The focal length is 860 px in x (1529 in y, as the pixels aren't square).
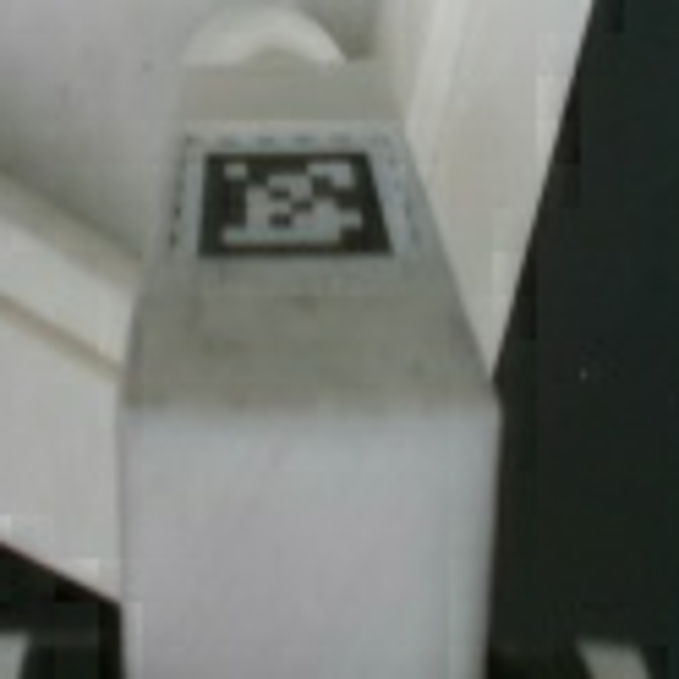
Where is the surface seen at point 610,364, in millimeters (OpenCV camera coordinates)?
(60, 3, 203)

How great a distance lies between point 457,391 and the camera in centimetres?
6.9

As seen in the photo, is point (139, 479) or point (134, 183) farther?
point (134, 183)

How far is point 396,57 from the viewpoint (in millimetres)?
157

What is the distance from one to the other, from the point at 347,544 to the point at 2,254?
8.4cm

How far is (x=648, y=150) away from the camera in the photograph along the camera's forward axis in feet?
0.65

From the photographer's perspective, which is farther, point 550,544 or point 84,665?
point 550,544

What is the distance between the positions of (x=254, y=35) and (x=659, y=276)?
10.8 centimetres

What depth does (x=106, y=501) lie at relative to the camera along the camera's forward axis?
0.465ft

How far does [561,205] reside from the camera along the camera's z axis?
193 millimetres

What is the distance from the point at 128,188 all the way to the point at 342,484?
10.3 cm

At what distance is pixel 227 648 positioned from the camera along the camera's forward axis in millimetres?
69

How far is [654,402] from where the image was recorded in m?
0.21

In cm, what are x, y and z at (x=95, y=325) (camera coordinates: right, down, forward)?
(-3.9, -0.1, 13.7)

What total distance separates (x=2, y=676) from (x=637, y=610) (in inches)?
6.77

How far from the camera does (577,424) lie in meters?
0.20

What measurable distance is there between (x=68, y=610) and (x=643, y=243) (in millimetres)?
132

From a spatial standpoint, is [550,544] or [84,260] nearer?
[84,260]

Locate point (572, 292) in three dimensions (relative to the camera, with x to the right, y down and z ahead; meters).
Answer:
(0.051, -0.006, 0.197)

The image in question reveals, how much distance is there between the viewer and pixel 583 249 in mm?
197

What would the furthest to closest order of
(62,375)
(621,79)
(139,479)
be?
(621,79) → (62,375) → (139,479)

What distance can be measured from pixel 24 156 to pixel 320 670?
4.17 inches

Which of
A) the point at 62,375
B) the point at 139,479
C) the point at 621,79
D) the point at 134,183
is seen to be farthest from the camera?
the point at 621,79
